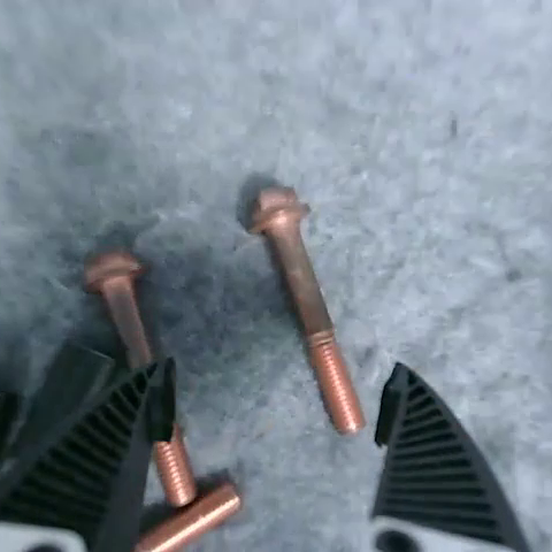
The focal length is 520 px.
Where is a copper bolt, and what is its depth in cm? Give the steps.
Position in the image: (278, 213)
Edge pixels: (271, 188), (333, 425)
Size in pixels = sqrt((333 - 271)^2 + (425 - 188)^2) = 245 px
Physical size: about 7.2 cm
Distance from the camera = focal length * physical size / size in pixels = 520 * 7.2 / 245 = 15.3 cm
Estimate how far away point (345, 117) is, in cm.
17.7
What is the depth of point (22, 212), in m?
0.167
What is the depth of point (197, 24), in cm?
18.6
